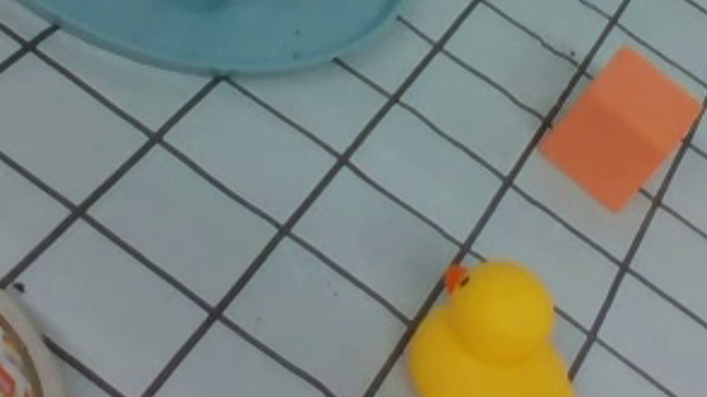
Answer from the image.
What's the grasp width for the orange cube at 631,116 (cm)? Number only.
4.7
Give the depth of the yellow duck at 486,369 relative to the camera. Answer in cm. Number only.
39.9
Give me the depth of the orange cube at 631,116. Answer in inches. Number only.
19.0
